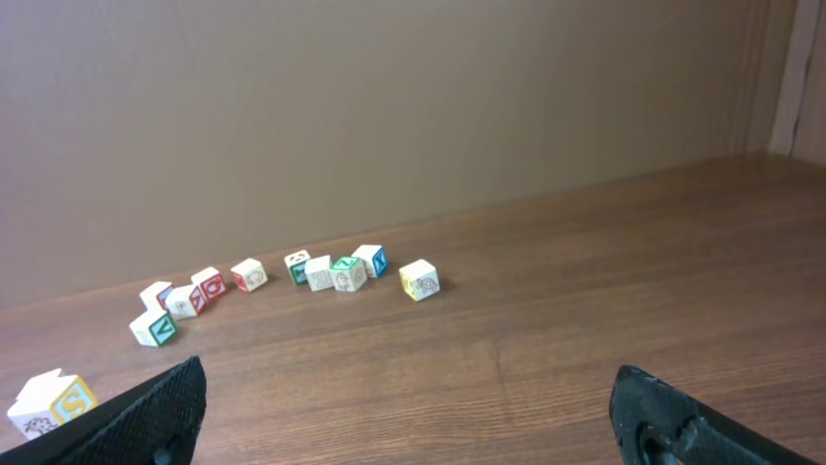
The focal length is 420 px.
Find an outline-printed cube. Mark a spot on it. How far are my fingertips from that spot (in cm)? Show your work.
Where the fingertips would meet: at (408, 385), depth: about 9.5 cm
Outline-printed cube: at (349, 271), depth: about 48.6 cm
Forward = object depth - fingertip depth = 48.6 - 9.5 = 39.1 cm
Right of the fingertips: about -6.9 cm
Down from the fingertips: about 1.2 cm
Distance = sqrt(forward^2 + right^2 + down^2) = sqrt(39.1^2 + (-6.9)^2 + 1.2^2) = 39.7 cm
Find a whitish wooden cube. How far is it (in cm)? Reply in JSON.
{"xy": [56, 398], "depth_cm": 28.2}
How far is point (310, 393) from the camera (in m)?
0.360
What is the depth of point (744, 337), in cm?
31.9
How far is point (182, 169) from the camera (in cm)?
59.0
